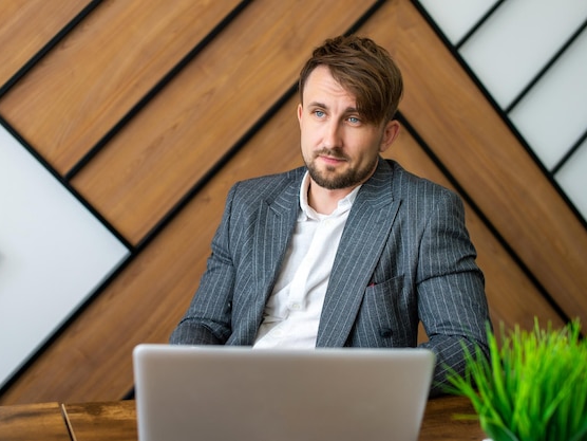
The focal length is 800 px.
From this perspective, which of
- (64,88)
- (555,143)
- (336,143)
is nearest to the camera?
(336,143)

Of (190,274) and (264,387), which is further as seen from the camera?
(190,274)

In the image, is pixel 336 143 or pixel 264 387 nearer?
pixel 264 387

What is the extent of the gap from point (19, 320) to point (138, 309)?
37cm

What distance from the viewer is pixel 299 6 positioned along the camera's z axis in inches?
107

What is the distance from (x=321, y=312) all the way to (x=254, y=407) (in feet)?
2.59

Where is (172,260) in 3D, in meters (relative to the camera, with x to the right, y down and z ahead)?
(-0.40, 0.13, 2.65)

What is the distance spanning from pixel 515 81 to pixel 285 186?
51.2 inches

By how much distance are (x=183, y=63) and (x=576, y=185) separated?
5.11 ft

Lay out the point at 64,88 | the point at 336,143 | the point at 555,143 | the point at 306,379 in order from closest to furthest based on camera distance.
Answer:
the point at 306,379 → the point at 336,143 → the point at 64,88 → the point at 555,143

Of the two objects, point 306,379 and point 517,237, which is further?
point 517,237

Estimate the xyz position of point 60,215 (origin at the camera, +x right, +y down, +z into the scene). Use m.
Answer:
(-0.75, -0.02, 2.57)

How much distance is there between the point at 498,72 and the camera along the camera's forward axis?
2.94m

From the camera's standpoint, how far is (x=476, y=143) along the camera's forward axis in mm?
2881

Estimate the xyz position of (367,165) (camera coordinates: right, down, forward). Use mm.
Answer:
(180, -132, 1920)

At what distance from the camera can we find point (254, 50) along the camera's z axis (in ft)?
8.80

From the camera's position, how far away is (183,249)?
266 cm

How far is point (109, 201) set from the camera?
2.59 m

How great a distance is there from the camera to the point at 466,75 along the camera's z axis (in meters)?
2.87

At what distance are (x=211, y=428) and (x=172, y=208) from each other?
1664 millimetres

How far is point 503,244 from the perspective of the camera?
115 inches

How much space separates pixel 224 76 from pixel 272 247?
0.95 m

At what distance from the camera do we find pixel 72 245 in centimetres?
258
